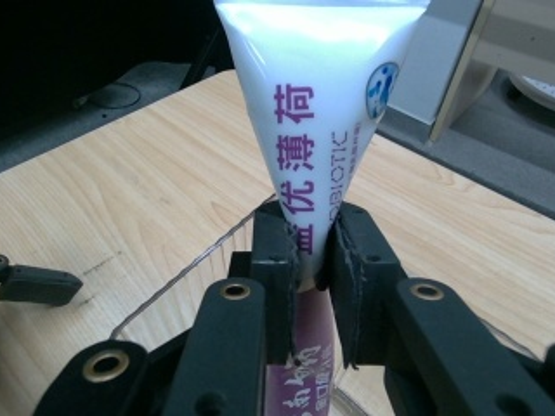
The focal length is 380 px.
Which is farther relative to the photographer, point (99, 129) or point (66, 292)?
point (99, 129)

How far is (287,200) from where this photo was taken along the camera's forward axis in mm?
85

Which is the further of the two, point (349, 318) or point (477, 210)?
point (477, 210)

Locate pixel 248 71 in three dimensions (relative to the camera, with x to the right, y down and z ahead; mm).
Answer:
(-6, -27, 73)

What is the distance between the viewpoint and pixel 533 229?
1.013ft

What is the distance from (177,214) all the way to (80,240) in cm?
7.4

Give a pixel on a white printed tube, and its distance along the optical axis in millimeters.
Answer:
[316,130], 74 millimeters

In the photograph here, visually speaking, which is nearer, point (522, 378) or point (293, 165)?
point (522, 378)

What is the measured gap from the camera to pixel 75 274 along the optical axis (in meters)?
0.26

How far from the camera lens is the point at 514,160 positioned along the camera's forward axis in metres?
1.30

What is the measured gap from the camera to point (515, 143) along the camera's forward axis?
1369 millimetres

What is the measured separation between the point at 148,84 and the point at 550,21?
1.41 m

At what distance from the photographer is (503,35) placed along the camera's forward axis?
104.6cm

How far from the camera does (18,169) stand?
33.2 cm

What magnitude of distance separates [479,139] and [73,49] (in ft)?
4.82

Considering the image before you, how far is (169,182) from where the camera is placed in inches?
12.93

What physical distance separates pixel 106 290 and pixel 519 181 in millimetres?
1335

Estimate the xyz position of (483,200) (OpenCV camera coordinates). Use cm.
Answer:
(18.0, -0.7, 32.9)
